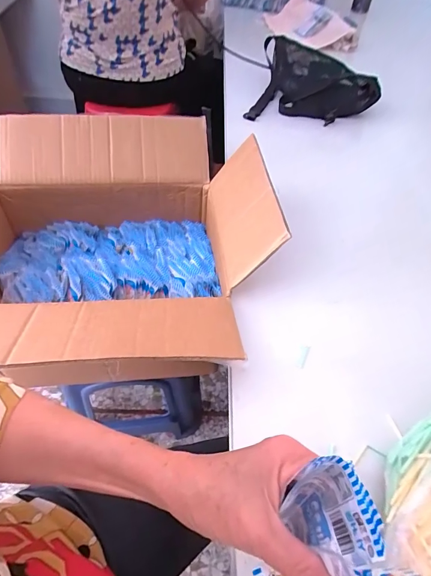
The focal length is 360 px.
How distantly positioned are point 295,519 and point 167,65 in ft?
3.937

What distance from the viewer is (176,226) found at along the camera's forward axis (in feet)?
2.417

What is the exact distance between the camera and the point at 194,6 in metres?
1.129

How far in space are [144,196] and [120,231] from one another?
0.102m

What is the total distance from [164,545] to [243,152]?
599 millimetres

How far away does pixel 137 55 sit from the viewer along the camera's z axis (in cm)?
102.8

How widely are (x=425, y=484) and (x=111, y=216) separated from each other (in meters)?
0.644

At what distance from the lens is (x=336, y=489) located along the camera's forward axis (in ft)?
0.682

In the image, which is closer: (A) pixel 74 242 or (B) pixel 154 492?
(B) pixel 154 492

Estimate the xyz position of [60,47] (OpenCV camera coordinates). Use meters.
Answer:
(-0.450, -0.700, 1.043)

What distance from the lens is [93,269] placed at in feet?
2.059

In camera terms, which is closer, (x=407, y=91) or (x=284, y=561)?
(x=284, y=561)

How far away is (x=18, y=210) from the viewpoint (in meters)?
0.671

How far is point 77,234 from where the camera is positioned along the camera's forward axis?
0.706 metres

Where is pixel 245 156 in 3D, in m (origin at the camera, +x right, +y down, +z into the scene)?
(0.048, -0.212, 0.578)

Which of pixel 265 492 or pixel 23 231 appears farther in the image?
pixel 23 231

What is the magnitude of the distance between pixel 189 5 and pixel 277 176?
2.433ft

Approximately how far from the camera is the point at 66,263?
638 mm

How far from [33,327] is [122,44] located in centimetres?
93.2

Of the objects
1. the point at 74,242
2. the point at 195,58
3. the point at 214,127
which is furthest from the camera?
the point at 214,127

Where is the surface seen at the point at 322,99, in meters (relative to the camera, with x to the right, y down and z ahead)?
(0.254, -0.448, 0.853)

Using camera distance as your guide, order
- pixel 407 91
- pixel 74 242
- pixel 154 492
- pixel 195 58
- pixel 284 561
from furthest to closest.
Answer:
pixel 407 91
pixel 195 58
pixel 74 242
pixel 154 492
pixel 284 561

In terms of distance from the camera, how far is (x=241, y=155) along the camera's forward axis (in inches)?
23.24
